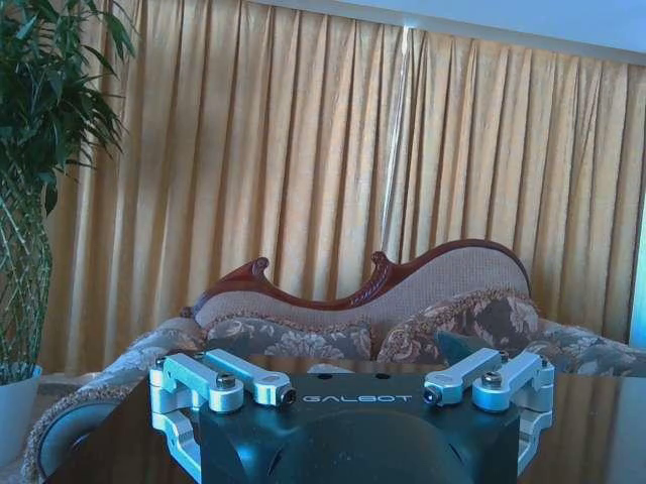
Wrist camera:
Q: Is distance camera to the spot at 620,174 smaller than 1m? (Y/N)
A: N.
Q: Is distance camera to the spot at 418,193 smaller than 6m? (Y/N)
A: Y.
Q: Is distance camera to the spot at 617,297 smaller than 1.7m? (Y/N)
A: N.
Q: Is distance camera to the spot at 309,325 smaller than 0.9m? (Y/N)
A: N.
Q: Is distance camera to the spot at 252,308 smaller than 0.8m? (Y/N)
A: N.
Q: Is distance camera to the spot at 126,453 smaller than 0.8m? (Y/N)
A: Y.
